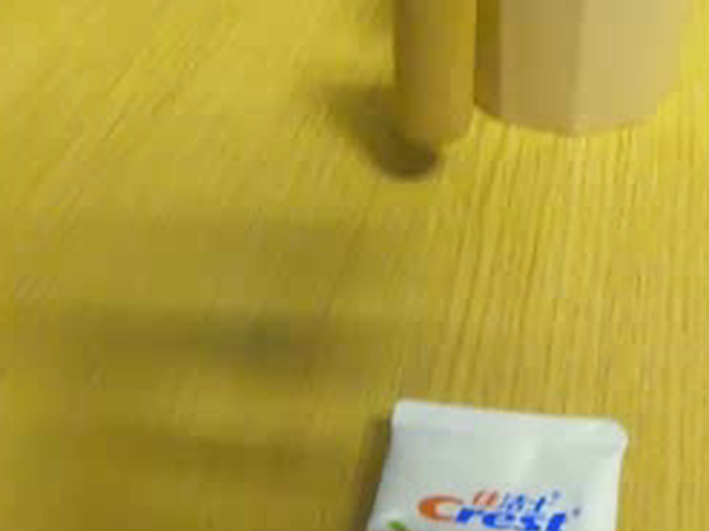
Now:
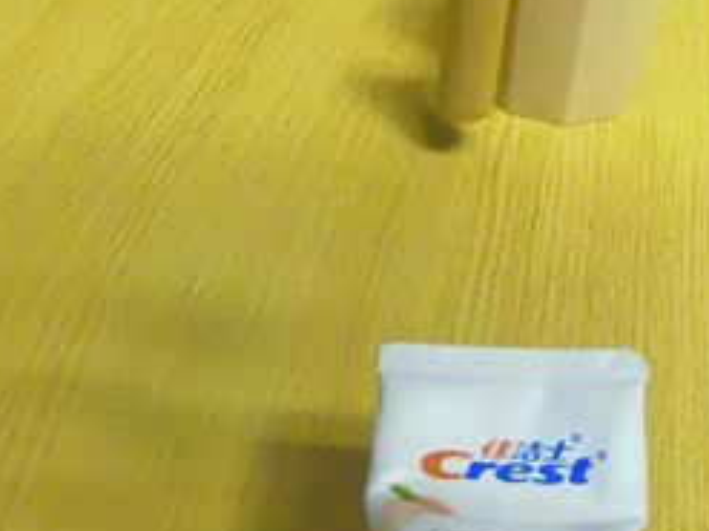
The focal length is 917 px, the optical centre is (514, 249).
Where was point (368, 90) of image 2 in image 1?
[326, 102]
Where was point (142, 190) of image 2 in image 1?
[45, 245]
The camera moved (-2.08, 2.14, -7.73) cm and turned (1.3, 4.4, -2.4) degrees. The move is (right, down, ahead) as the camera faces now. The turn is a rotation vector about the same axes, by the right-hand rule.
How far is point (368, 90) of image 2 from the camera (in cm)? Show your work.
Same point in image 1: (326, 102)
Lens distortion: too large to triangulate
Depth by eye ≈ 36.1 cm
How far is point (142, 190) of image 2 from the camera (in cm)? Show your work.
Same point in image 1: (45, 245)
Lens distortion: too large to triangulate
Depth by eye ≈ 30.5 cm
